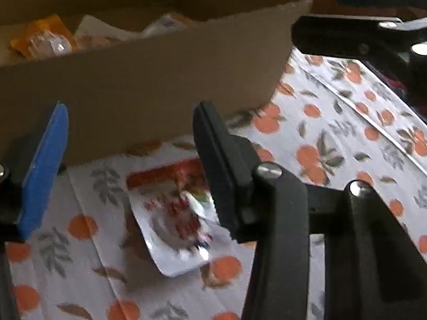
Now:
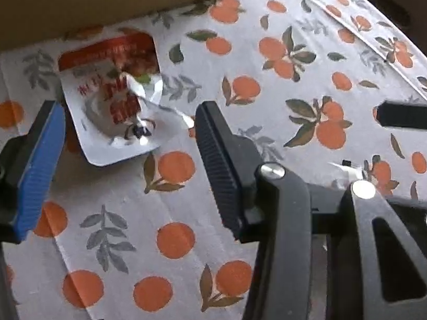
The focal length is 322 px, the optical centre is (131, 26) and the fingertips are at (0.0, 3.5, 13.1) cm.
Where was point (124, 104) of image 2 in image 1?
[188, 223]
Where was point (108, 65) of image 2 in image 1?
[171, 185]
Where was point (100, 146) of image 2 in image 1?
[168, 258]
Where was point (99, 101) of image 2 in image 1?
[165, 219]
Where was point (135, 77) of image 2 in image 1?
[194, 195]
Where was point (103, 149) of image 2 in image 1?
[171, 260]
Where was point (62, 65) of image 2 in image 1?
[130, 184]
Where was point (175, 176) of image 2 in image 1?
[226, 276]
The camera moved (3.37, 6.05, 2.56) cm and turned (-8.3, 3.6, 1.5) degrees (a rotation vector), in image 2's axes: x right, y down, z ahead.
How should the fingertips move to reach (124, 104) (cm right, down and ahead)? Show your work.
In image 1: (188, 223)
Lens distortion: too large to triangulate
Estimated depth ≈ 18.3 cm
Right of the camera = (x − centre x) × depth / focal length = (124 − 131) × 18.3 / 322 = -0.4 cm
Down from the camera = (y − centre y) × depth / focal length = (104 − 26) × 18.3 / 322 = 4.4 cm
Offset = (right, down, depth) − fingertips = (-0.4, 4.4, 18.3) − (0.0, 3.5, 13.1) = (-0.4, 0.9, 5.2) cm
Between the fingers? no
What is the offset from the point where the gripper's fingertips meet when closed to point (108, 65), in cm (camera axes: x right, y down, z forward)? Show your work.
In image 1: (171, 185)
Lens distortion: too large to triangulate
Estimated depth ≈ 21.0 cm
Right of the camera = (x − centre x) × depth / focal length = (108 − 131) × 21.0 / 322 = -1.5 cm
Down from the camera = (y − centre y) × depth / focal length = (65 − 26) × 21.0 / 322 = 2.5 cm
Offset = (right, down, depth) − fingertips = (-1.5, 2.5, 21.0) − (0.0, 3.5, 13.1) = (-1.5, -1.0, 7.9) cm
Between the fingers? no
